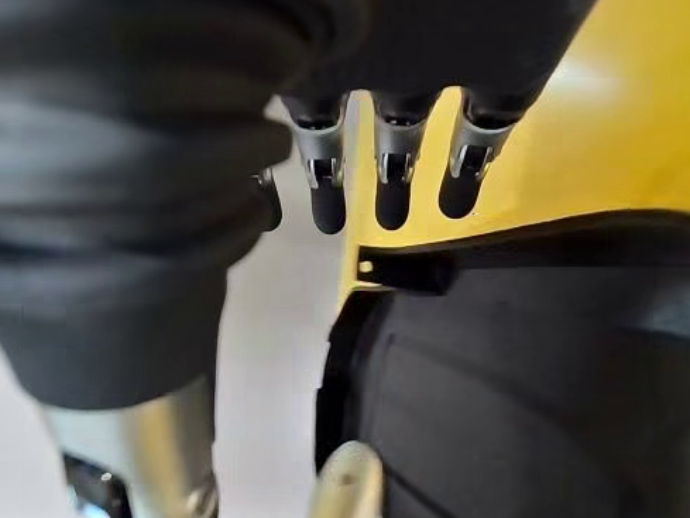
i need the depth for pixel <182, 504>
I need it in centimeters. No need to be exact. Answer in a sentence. The range from the camera to pixel <182, 504> is 8 cm.
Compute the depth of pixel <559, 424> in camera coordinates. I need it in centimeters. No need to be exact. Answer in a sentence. In this image, the depth of pixel <559, 424> is roughly 16 cm.
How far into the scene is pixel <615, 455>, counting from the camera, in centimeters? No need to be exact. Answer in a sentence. From the viewpoint of this photo, pixel <615, 455> is 14 cm away.
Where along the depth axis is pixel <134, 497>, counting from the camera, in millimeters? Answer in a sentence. The z-distance from the camera to pixel <134, 497> is 77 mm.
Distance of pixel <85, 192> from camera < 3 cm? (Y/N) N.
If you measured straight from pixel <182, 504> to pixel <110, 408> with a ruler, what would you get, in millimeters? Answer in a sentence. The distance separating pixel <182, 504> and pixel <110, 408> is roughly 29 mm.
